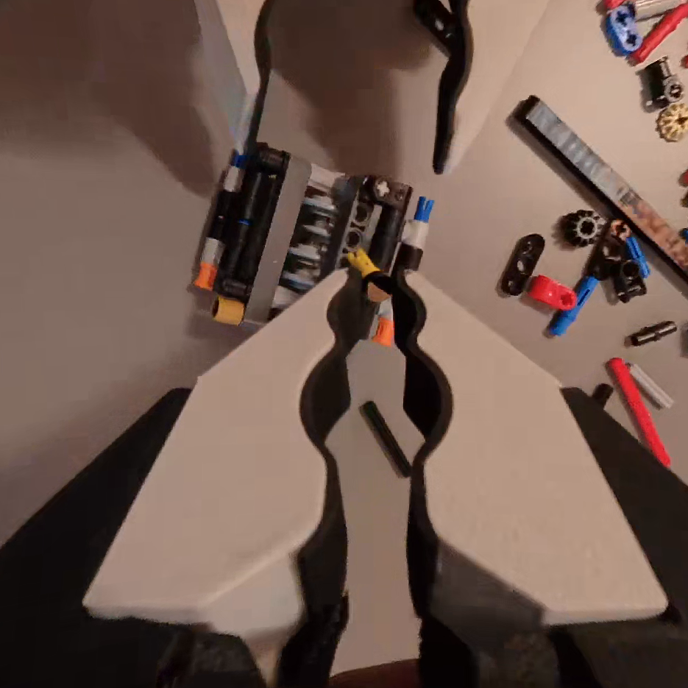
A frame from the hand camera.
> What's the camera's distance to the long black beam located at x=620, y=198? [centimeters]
20.1 centimeters
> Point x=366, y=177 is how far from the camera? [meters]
0.176 meters
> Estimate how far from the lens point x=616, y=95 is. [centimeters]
20.2 centimeters
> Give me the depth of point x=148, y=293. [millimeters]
204 millimeters
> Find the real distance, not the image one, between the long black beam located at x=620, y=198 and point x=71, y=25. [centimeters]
18.9 centimeters
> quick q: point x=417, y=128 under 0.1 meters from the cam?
no
